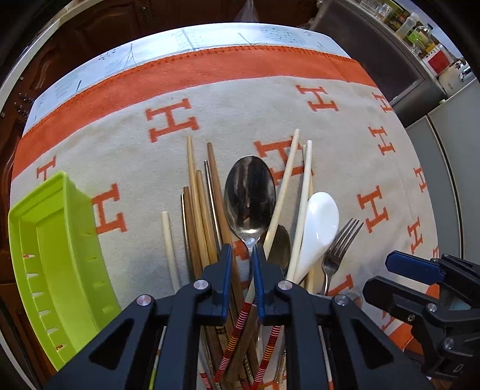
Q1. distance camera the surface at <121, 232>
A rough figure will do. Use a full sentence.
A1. The surface at <121, 232> has a depth from the camera of 13 cm.

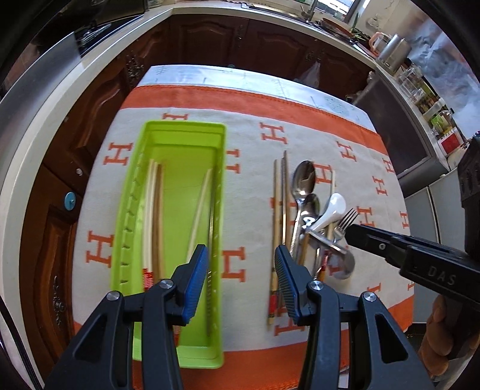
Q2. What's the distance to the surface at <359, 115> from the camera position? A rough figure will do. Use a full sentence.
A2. The image puts the surface at <359, 115> at a depth of 43 cm.

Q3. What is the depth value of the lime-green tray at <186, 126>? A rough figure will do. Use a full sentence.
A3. The range from the camera to the lime-green tray at <186, 126> is 23 cm.

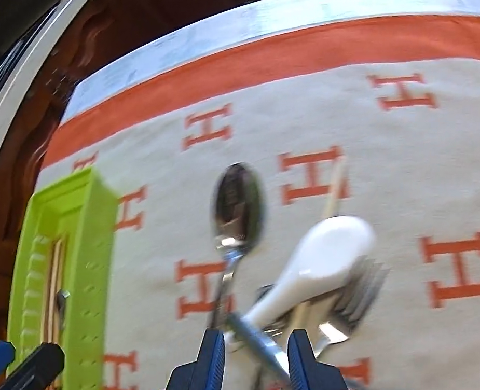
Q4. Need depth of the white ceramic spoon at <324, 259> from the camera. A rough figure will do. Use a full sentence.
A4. From the viewpoint of this photo, the white ceramic spoon at <324, 259> is 18 cm away.

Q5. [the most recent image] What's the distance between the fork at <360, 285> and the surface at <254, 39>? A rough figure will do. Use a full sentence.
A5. In the real scene, the fork at <360, 285> and the surface at <254, 39> are separated by 29 cm, point to point.

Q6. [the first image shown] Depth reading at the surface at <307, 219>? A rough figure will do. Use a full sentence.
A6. From where the picture was taken, the surface at <307, 219> is about 14 cm away.

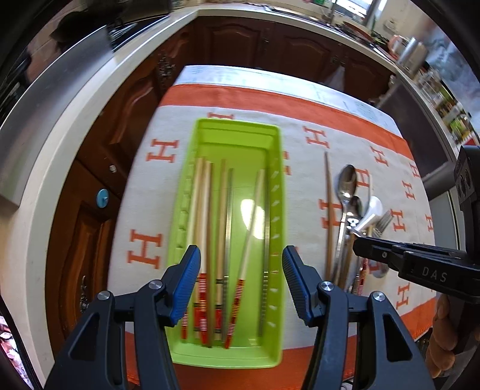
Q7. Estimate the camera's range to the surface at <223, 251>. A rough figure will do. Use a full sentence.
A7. Along the camera's viewing axis, the surface at <223, 251> is 21 cm out.

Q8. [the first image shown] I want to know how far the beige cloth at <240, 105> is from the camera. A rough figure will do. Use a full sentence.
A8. The range from the camera to the beige cloth at <240, 105> is 17 cm.

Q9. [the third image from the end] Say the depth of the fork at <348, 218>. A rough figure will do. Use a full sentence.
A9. The camera is separated from the fork at <348, 218> by 26 cm.

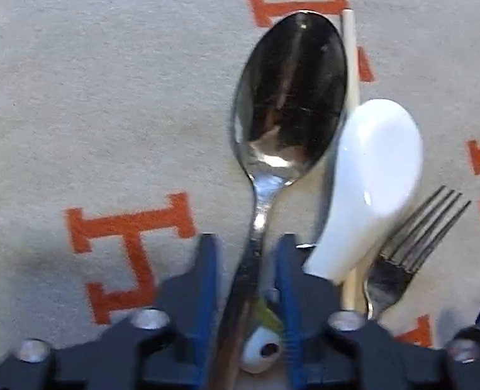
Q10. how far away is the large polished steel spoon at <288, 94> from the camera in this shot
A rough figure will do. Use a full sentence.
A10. From the viewpoint of this photo, the large polished steel spoon at <288, 94> is 13 cm away.

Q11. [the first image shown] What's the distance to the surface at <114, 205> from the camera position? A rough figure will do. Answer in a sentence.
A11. The camera's distance to the surface at <114, 205> comes out to 13 cm.

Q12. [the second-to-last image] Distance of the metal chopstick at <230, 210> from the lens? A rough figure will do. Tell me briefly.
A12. The metal chopstick at <230, 210> sits 23 cm from the camera.

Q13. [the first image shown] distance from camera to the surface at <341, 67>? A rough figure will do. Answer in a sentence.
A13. The camera's distance to the surface at <341, 67> comes out to 22 cm.

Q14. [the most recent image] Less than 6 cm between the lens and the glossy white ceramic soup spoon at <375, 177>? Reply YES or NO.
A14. NO

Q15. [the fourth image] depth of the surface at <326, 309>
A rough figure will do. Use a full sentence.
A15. The estimated depth of the surface at <326, 309> from the camera is 6 cm.

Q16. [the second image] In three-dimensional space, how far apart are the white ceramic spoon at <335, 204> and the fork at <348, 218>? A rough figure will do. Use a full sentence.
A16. Between the white ceramic spoon at <335, 204> and the fork at <348, 218>, the distance is 4 cm.

